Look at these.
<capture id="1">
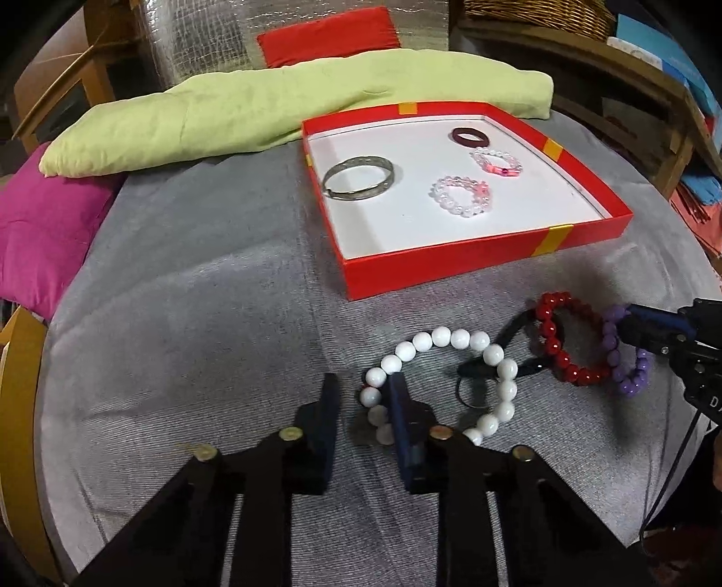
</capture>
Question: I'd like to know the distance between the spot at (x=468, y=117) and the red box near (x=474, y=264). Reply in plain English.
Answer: Roughly 0.302 meters in a straight line.

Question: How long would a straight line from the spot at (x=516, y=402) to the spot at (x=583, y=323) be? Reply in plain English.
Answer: Close to 0.073 meters.

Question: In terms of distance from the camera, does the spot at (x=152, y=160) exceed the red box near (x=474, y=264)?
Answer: Yes.

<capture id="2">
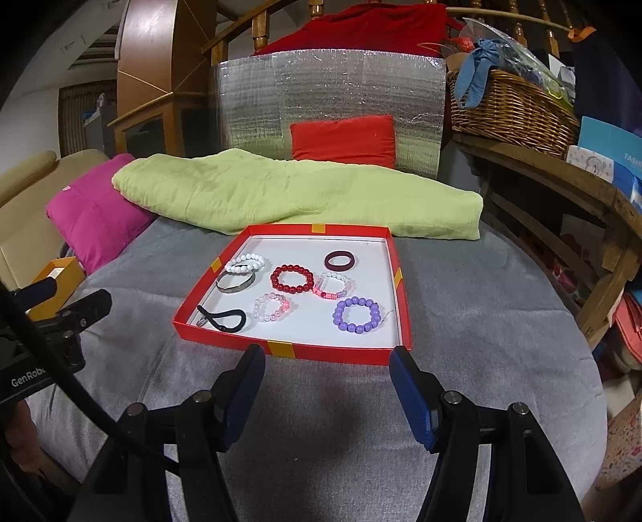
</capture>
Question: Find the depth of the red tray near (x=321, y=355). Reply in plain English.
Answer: About 0.238 meters.

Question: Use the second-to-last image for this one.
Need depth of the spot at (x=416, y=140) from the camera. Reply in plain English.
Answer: 0.262 meters from the camera.

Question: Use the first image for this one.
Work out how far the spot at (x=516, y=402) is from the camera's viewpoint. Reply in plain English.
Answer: Roughly 0.115 meters.

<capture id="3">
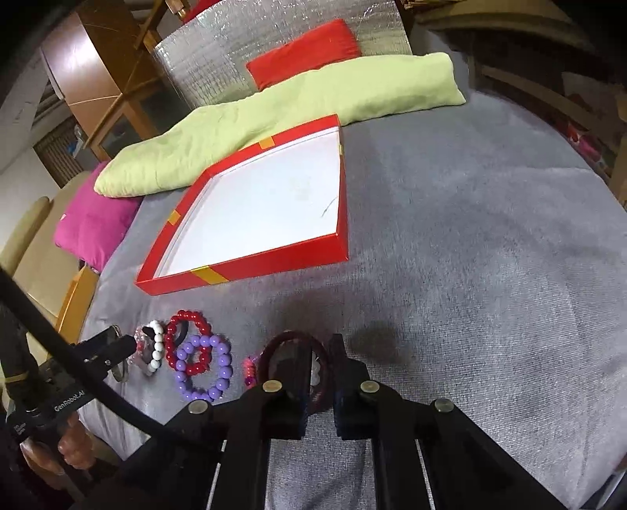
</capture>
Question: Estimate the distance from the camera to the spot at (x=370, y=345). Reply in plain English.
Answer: Roughly 0.138 meters from the viewpoint.

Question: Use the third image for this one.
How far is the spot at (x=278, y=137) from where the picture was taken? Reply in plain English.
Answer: It's about 0.344 meters away.

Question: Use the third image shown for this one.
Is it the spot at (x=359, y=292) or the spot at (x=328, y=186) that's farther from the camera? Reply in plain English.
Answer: the spot at (x=328, y=186)

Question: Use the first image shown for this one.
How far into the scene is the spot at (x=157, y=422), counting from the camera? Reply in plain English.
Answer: Around 0.122 meters.

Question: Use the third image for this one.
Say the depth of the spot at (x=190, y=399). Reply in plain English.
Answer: 0.151 meters.

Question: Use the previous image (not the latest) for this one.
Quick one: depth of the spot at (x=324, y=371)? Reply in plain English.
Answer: The spot at (x=324, y=371) sits about 0.237 meters away.

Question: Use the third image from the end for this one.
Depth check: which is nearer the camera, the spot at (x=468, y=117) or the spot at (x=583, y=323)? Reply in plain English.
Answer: The spot at (x=583, y=323) is in front.

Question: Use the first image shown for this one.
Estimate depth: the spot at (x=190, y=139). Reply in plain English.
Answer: It's roughly 0.254 meters from the lens.

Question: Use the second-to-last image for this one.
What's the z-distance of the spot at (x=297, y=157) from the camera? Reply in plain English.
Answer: Close to 0.899 meters.

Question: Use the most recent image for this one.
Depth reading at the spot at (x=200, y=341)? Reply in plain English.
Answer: 0.170 meters, roughly.

